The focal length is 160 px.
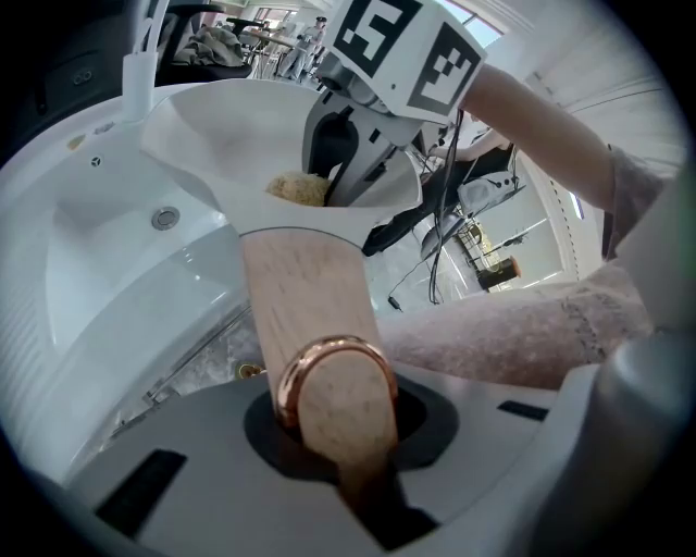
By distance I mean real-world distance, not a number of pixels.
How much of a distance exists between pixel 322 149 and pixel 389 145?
87mm

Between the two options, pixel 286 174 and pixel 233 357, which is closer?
pixel 286 174

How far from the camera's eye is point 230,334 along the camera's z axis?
68.5 cm

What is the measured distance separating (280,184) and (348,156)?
0.067m

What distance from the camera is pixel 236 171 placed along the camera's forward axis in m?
0.155

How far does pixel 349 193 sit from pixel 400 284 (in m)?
1.585

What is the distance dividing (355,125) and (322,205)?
8.1 centimetres

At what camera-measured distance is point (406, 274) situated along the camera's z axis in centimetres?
174.6

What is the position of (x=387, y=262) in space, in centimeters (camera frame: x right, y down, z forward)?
(40.7, -14.8, 163.9)

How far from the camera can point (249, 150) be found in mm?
175

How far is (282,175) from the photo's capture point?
0.133 m

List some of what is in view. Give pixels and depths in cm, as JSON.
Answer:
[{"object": "tan loofah scrubber", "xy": [296, 189], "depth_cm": 13.3}]

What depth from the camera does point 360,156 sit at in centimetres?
11.9

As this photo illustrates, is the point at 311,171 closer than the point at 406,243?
Yes

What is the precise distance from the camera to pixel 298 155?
22.9 cm

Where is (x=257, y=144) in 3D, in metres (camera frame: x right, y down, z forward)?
(-0.134, -0.198, 0.186)

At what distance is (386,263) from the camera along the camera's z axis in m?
1.618

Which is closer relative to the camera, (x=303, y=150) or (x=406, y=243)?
(x=303, y=150)
